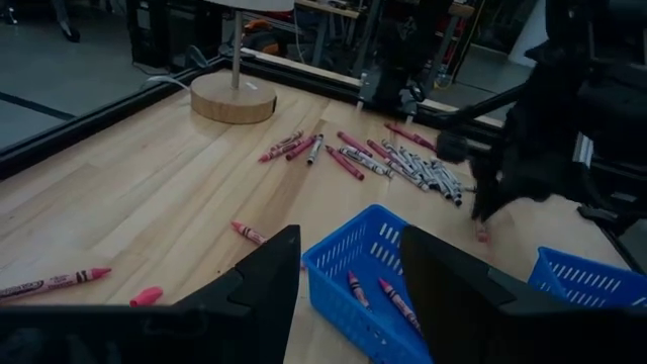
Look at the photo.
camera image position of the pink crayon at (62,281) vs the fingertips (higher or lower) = lower
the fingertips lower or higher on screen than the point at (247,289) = higher
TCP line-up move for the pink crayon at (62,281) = left 0.213m, then down 0.100m
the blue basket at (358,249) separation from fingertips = 0.223m
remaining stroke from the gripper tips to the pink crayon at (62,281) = 0.112m
